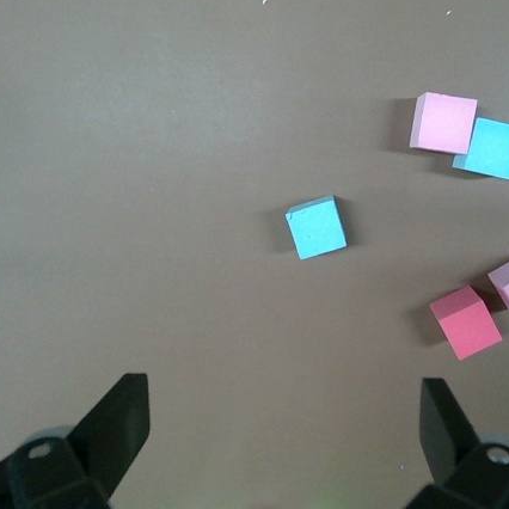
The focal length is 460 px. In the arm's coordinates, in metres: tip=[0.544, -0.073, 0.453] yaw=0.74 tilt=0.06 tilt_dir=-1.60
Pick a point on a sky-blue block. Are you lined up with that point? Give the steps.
Sky-blue block: at (314, 221)
Where the gripper would land: (320, 235)
Offset right in the image ~ -0.006 m
Offset up in the image ~ 0.017 m
Image right, in the arm's axes = (cos(yaw), sin(yaw)) = (cos(0.74), sin(0.74)) = (0.738, 0.674)
Image up, in the arm's axes = (-sin(yaw), cos(yaw)) = (-0.674, 0.738)
Move = offset right * image right + offset up * image up = -0.006 * (0.738, 0.674) + 0.017 * (-0.674, 0.738) = (-0.016, 0.009) m
Goal = tip + move = (0.544, -0.073) + (-0.016, 0.009) = (0.528, -0.064) m
Length of the move = sqrt((-0.016)**2 + 0.009**2) = 0.018 m
Lined up (within 0.02 m)? 0.018 < 0.02, so yes
